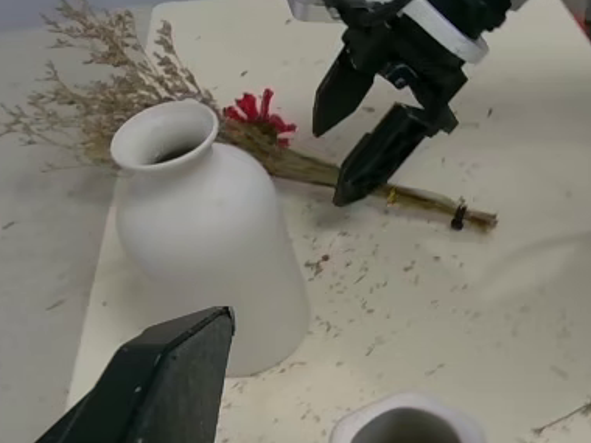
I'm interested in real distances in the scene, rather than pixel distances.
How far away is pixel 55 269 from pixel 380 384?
9.52 inches

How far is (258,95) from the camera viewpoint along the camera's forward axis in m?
0.536

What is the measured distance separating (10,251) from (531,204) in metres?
0.360

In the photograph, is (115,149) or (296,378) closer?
(115,149)

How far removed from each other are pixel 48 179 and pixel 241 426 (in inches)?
11.27

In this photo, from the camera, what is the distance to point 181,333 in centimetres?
8.7

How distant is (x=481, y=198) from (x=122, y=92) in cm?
24.9

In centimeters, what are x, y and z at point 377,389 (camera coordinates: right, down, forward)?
(4.3, 8.9, 31.4)

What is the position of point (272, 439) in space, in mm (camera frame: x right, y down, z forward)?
(-12, 112, 307)

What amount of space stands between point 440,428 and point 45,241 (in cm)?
37.2

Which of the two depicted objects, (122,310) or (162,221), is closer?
(162,221)

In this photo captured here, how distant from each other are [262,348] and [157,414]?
0.252 metres

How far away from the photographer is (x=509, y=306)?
33.3 centimetres

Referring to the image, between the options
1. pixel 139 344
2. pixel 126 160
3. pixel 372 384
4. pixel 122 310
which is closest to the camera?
pixel 139 344

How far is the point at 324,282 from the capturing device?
374mm

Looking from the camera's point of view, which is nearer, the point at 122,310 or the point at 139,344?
the point at 139,344

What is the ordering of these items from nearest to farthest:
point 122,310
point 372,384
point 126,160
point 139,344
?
1. point 139,344
2. point 126,160
3. point 372,384
4. point 122,310

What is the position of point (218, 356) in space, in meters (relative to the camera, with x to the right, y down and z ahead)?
(-0.012, 0.022, 0.100)

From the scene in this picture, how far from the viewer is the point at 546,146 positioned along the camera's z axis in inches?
16.62

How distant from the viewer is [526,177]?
40.5cm

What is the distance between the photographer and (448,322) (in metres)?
0.334

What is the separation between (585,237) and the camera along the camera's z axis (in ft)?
1.174

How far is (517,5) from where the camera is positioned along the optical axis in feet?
1.087
